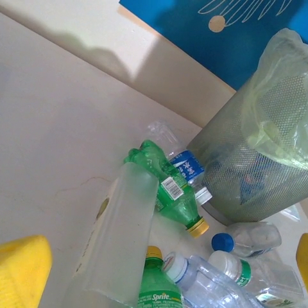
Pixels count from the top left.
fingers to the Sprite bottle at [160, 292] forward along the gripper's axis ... 3.5 in
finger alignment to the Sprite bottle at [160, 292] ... Left by 0.4 in / down by 5.9 in
